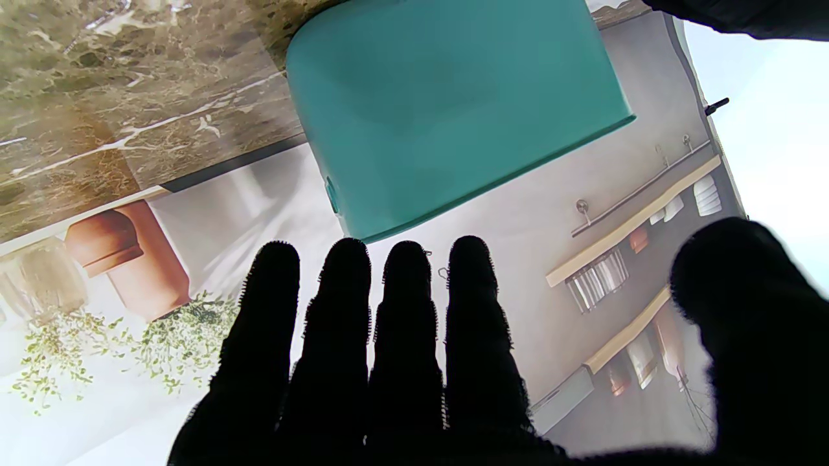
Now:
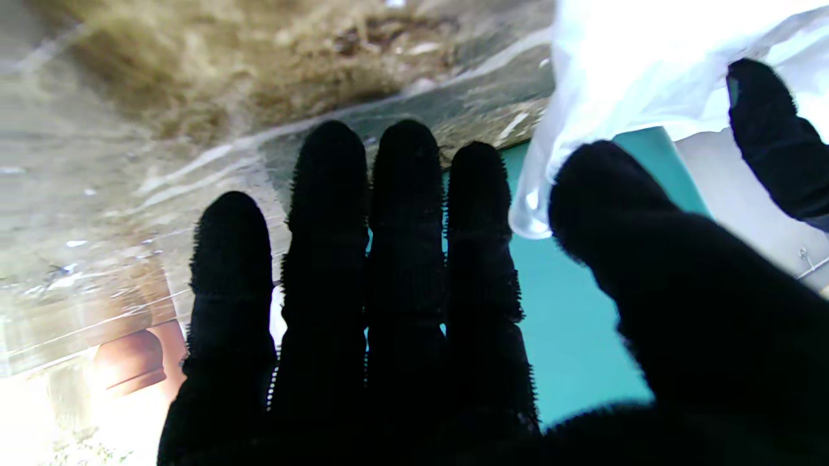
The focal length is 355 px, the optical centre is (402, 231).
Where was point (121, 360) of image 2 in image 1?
[93, 240]
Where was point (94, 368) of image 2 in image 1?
[67, 248]
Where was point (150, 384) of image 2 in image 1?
[128, 259]
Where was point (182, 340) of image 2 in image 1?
[154, 220]
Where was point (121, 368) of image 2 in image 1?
[95, 247]
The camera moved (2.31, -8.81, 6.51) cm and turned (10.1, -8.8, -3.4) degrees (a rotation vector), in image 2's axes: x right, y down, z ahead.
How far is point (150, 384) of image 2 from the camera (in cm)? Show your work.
Same point in image 1: (128, 259)
Lens distortion: small
With the camera's turn undone = (128, 259) rotated by (-10.1, 8.8, 3.4) degrees = (198, 304)
Shift in y = 304 - 384 = -80 px
Pixels from centre = 304 - 231 = 73 px
Depth = (focal length * move down - pixels from centre * move ahead) / shift = (355 * (-8.81) - 73 * 6.51) / (-80) = (-3127.55 - 475.23) / (-80) = -3602.78 / (-80) = 45.0 cm
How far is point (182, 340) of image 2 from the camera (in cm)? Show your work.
Same point in image 1: (154, 220)
Lens distortion: small
With the camera's turn undone = (154, 220) rotated by (-10.1, 8.8, 3.4) degrees = (226, 269)
Shift in y = 269 - 340 = -71 px
Pixels from centre = 269 - 231 = 38 px
Depth = (focal length * move down - pixels from centre * move ahead) / shift = (355 * (-8.81) - 38 * 6.51) / (-71) = (-3127.55 - 247.38) / (-71) = -3374.93 / (-71) = 47.5 cm
